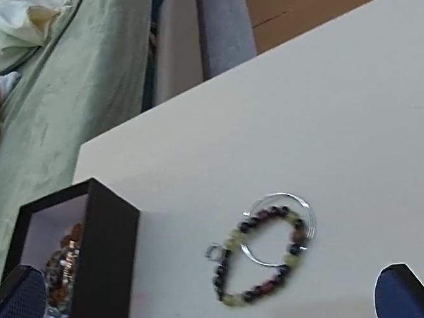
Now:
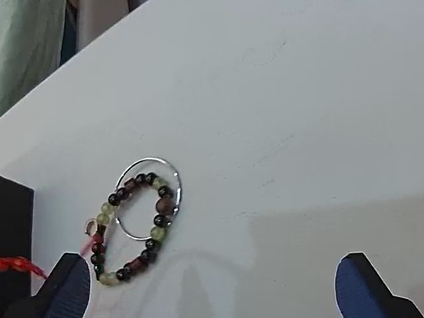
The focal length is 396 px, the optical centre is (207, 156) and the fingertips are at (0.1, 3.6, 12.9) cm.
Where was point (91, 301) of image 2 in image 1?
out of view
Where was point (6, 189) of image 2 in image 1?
[118, 206]
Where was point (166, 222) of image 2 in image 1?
[300, 252]
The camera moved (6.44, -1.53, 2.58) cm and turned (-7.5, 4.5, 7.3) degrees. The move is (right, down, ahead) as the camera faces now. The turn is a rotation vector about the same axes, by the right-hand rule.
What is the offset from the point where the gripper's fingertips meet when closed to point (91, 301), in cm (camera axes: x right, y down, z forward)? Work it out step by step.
Same point in image 1: out of view, so can't triangulate
Estimated depth ≈ 22.5 cm
Right of the camera ≈ -7.2 cm
Down from the camera ≈ 9.0 cm
Offset = (right, down, depth) - fingertips = (-7.2, 9.0, 22.5) - (0.1, 3.6, 12.9) = (-7.3, 5.4, 9.6) cm
Would closing now pinch that exact spot? no
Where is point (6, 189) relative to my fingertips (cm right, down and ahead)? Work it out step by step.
Same point in image 1: (118, 206)
Lens distortion: too large to triangulate
Estimated depth ≈ 27.8 cm
Right of the camera ≈ -15.7 cm
Down from the camera ≈ 2.6 cm
Offset = (right, down, depth) - fingertips = (-15.7, 2.6, 27.8) - (0.1, 3.6, 12.9) = (-15.8, -1.0, 14.9) cm
Would closing now pinch that exact spot? no
